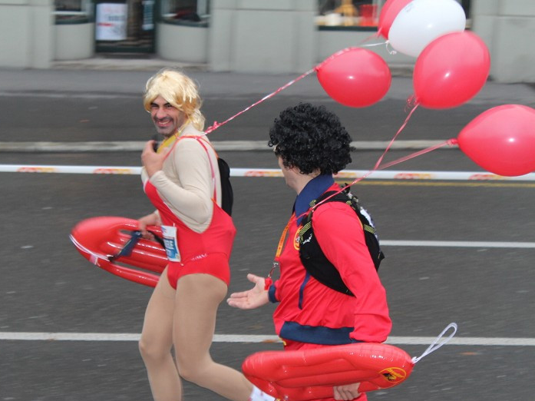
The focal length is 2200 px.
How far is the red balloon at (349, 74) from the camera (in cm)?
990.6
